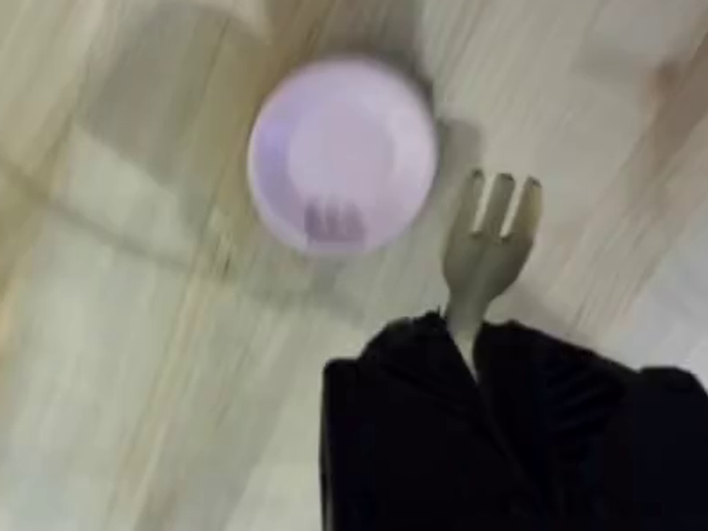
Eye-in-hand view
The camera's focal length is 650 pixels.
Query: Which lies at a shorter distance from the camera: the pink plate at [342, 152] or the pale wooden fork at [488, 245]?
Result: pale wooden fork
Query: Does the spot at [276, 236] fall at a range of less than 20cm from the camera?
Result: no
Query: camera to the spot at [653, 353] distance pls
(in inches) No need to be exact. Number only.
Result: 14
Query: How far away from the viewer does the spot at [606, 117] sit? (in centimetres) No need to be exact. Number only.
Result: 29
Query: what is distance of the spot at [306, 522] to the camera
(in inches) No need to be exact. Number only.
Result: 14
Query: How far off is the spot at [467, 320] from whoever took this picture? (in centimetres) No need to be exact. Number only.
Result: 21
